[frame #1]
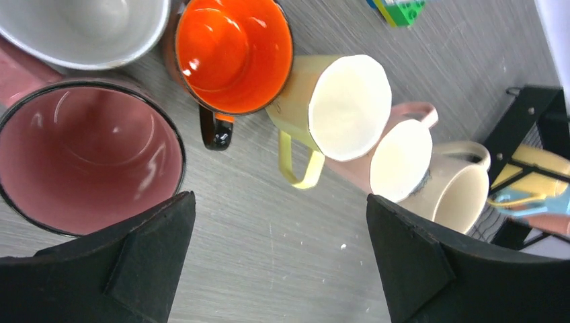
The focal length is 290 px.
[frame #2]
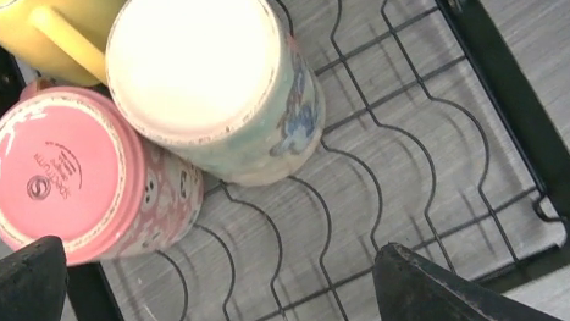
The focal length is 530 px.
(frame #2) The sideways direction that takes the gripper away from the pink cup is right.
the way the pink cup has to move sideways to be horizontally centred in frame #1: right.
